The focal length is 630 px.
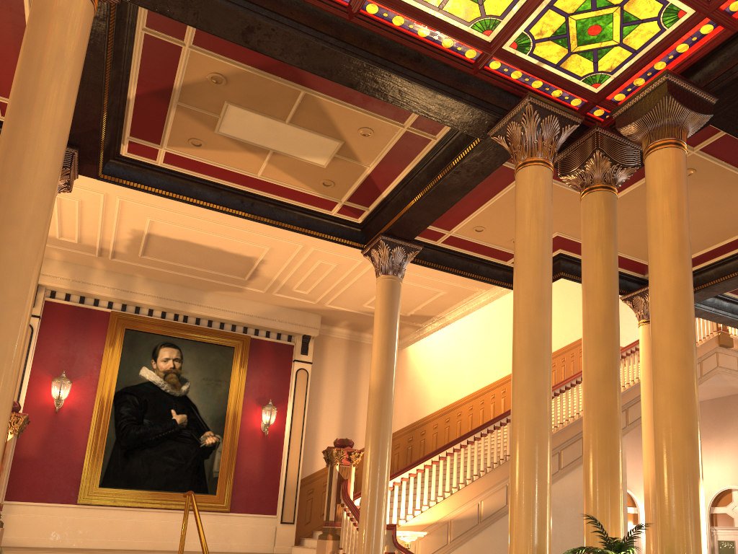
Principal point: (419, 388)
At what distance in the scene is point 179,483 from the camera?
11411 mm

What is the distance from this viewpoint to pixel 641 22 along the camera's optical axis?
5251 millimetres

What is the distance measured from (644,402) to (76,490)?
943cm

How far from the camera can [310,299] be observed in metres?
12.1

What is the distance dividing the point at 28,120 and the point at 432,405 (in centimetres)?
1127

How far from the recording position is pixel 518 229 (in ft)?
18.9

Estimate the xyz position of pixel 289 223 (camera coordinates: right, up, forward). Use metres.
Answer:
(-1.78, 2.23, 8.48)

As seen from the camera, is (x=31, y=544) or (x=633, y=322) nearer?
(x=31, y=544)

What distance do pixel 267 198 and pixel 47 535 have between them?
669cm

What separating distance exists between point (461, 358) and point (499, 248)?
19.6ft

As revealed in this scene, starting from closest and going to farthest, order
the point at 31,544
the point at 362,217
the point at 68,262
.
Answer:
the point at 362,217
the point at 31,544
the point at 68,262

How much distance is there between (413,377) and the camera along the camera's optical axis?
14450 mm

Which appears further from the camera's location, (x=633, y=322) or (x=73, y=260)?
(x=633, y=322)

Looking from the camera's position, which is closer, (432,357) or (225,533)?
(225,533)

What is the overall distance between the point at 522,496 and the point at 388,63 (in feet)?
12.9

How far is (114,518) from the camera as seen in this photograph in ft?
35.6

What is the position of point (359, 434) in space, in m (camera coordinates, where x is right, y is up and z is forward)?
(-1.25, -0.99, 13.56)

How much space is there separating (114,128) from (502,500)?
25.0 ft

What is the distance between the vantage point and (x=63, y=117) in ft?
13.0

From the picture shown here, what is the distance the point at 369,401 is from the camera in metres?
8.26

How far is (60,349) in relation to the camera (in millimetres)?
10912

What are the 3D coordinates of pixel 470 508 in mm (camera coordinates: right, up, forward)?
(878, -1940, 10123)

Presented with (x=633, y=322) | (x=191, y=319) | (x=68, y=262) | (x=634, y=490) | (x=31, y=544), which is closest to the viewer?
(x=31, y=544)
